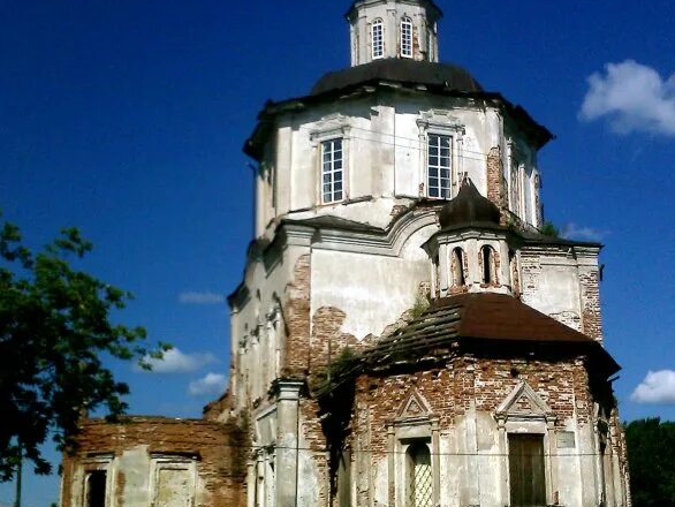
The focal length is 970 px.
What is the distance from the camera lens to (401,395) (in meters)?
19.6

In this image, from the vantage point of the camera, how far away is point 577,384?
63.1 ft

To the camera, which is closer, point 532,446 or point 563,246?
point 532,446

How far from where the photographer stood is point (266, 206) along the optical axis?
91.2 ft

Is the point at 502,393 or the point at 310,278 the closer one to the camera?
the point at 502,393

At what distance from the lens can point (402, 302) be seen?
24.0 meters

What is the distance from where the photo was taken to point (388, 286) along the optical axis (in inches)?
947

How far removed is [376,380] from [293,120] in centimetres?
909

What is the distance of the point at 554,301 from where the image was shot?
2462cm

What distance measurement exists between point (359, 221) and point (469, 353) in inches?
271

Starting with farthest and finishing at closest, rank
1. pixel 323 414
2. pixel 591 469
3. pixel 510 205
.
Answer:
pixel 510 205 > pixel 323 414 > pixel 591 469

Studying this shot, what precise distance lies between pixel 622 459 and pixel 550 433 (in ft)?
17.6

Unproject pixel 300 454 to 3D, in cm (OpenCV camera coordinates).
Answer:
(-85, 461, 2228)

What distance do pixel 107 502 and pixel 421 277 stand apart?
32.4 feet

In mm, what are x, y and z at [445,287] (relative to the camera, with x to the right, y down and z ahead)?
(2495, 786, 22378)

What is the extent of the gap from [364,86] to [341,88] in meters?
0.67

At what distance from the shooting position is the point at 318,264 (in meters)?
23.7

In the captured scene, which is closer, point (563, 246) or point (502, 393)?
point (502, 393)

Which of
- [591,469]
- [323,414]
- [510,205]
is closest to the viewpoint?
[591,469]

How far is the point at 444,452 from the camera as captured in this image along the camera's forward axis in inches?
731

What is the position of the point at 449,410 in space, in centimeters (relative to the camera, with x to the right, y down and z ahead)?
(218, 304, 1874)

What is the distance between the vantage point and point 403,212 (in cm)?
2432

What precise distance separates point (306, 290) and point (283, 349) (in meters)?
1.51
